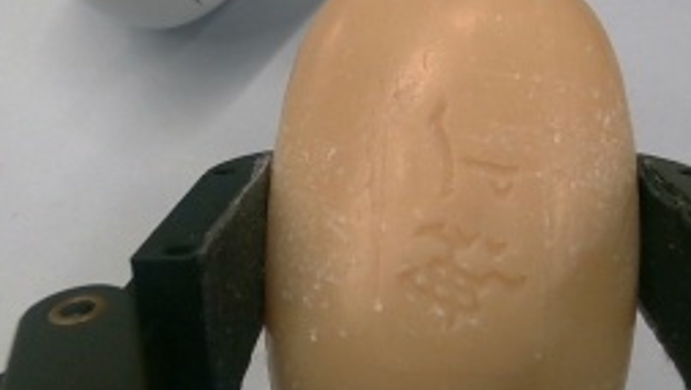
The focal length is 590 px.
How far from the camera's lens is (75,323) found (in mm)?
72

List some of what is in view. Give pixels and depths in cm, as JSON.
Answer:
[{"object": "tan oval soap bar", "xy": [452, 238], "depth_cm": 7.5}]

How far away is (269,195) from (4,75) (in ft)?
0.70

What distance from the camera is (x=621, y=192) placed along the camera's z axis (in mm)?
82

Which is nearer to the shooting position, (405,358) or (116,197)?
(405,358)

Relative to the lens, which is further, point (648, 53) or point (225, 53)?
point (225, 53)

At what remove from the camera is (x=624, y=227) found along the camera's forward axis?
0.267 ft

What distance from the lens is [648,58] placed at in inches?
8.67

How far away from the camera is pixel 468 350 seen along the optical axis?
2.88 inches

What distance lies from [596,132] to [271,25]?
0.19 metres

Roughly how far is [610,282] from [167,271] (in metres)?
0.06

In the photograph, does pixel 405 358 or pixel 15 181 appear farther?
pixel 15 181

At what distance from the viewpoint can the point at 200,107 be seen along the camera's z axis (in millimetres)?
242

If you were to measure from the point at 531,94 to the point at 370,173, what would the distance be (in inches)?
0.97

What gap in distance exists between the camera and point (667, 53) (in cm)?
22.0

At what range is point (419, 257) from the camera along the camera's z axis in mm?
75

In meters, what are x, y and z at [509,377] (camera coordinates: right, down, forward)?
(0.021, 0.023, 0.073)

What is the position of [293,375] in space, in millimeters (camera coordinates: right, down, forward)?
(-7, 25, 82)
